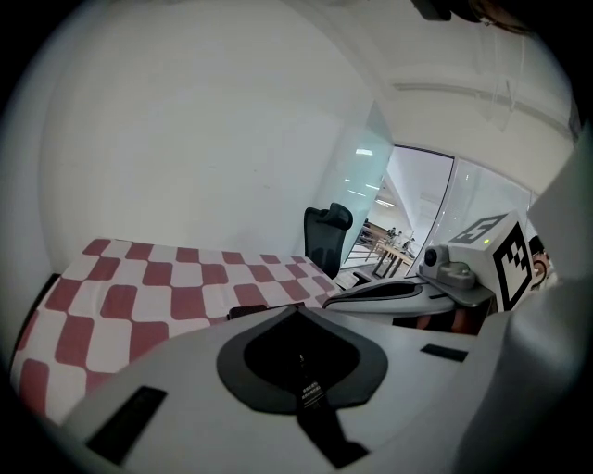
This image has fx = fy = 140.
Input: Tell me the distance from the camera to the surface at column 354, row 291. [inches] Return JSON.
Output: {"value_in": 5.2}
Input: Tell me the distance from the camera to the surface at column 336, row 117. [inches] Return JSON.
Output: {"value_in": 39.8}
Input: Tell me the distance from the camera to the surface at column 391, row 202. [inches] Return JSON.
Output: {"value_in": 113.3}
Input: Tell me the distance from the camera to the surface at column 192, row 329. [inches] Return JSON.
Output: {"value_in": 7.1}
